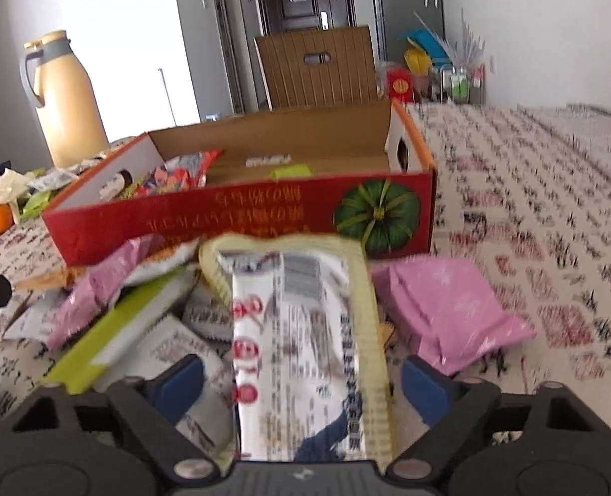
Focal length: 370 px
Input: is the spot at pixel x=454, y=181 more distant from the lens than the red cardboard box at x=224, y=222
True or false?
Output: true
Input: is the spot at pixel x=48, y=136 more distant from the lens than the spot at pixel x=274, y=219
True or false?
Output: true
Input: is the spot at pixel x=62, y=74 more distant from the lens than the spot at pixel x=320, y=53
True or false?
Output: false
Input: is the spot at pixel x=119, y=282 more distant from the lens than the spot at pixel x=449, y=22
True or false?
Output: false
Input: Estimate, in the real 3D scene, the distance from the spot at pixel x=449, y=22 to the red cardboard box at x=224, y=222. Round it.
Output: 287 cm
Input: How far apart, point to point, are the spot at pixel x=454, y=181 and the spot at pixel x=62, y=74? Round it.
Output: 74 cm
